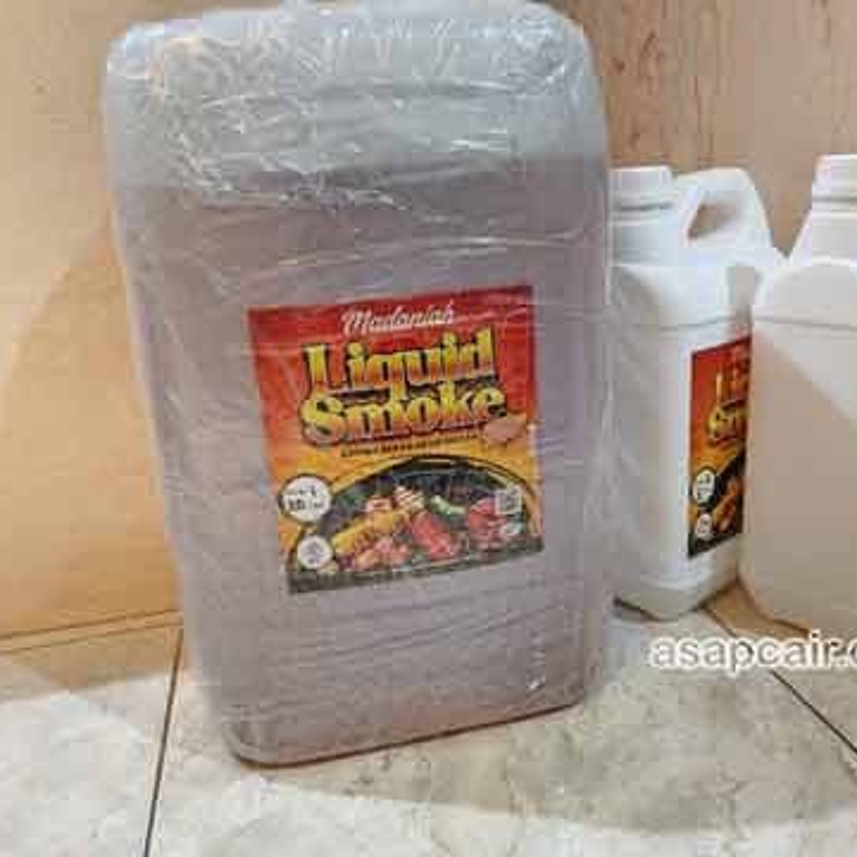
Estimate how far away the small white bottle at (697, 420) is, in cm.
59.5
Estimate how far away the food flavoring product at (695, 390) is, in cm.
59.5
